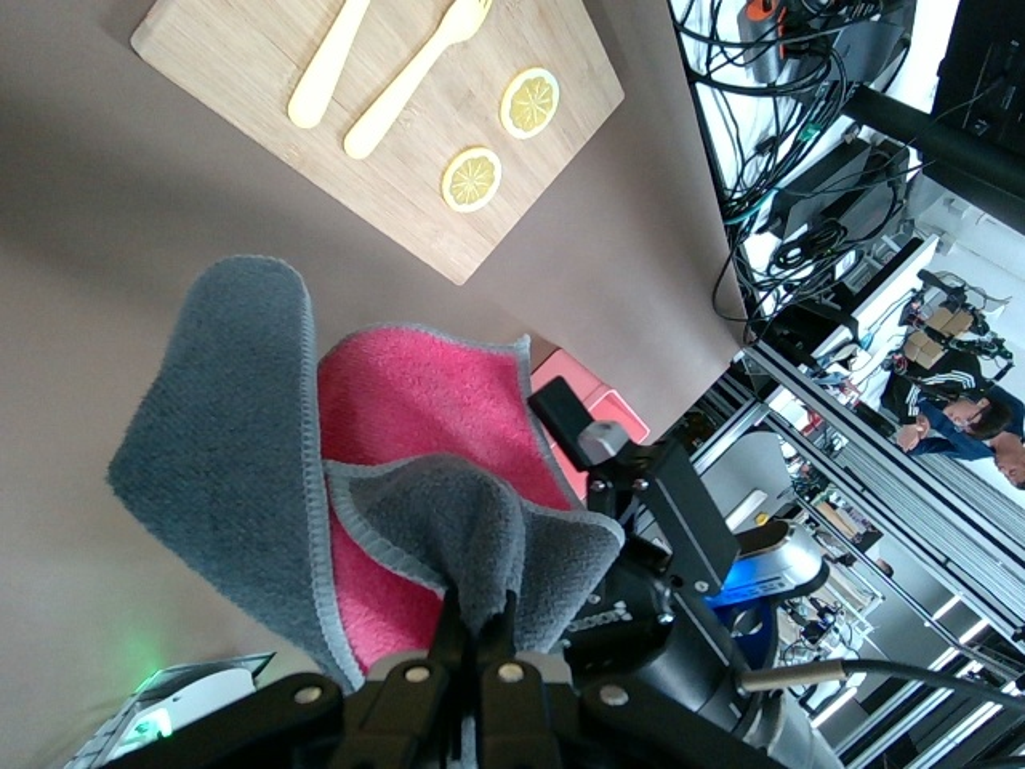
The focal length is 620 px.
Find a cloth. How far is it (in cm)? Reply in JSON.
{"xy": [418, 425], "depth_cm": 19.7}
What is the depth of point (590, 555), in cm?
16.2
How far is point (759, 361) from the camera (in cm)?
135.6
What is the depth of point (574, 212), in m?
0.679
